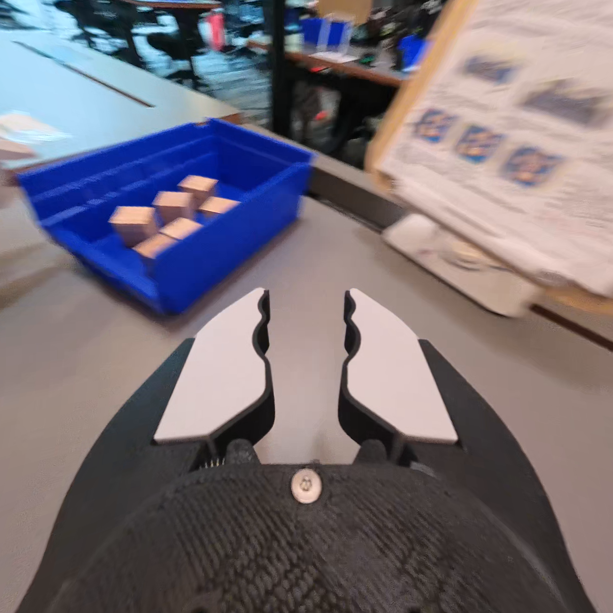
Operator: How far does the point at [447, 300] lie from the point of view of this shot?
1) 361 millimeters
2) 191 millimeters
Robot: 1
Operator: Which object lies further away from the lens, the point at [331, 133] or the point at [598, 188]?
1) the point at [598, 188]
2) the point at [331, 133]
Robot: 2
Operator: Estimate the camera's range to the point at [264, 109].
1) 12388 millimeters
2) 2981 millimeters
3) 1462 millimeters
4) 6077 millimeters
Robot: 2
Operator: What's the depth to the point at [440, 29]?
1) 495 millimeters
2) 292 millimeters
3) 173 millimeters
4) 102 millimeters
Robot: 2
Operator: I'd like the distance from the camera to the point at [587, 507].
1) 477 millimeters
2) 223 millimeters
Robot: 2
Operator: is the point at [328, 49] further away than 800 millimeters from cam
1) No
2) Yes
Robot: 2
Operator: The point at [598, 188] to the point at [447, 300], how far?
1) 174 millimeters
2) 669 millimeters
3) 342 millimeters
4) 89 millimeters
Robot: 1
